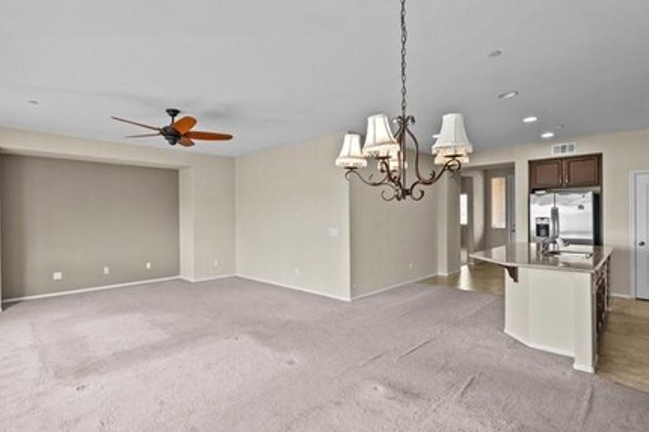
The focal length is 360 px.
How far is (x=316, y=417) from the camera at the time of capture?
235cm

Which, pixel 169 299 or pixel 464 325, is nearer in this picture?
pixel 464 325

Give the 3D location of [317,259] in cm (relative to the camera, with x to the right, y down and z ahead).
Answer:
(-15, 71, 594)

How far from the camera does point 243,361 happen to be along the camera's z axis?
10.5 ft

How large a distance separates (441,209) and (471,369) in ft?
16.8

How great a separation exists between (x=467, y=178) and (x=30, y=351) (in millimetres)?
9635

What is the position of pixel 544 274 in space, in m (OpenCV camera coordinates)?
(2.11, 0.57, 3.65)

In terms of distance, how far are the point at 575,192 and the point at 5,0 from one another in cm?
733

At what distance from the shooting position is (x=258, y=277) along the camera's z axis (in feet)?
23.0

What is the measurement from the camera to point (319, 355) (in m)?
3.37

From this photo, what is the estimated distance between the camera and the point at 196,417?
231 centimetres

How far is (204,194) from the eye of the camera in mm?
7070

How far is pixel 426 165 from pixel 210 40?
5.65 m

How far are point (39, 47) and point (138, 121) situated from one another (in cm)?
203

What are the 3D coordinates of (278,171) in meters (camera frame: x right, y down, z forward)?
(-0.90, -0.82, 6.57)

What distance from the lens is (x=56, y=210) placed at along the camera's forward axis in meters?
5.75

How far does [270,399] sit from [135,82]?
303 cm

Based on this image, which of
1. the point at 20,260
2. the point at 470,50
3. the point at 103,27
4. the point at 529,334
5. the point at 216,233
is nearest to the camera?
the point at 103,27

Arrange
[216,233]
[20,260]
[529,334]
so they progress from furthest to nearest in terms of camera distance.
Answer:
[216,233]
[20,260]
[529,334]

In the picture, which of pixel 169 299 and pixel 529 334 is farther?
pixel 169 299

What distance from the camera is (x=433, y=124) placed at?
501 cm

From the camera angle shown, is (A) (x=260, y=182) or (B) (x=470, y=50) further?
(A) (x=260, y=182)

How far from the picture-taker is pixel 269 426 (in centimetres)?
224
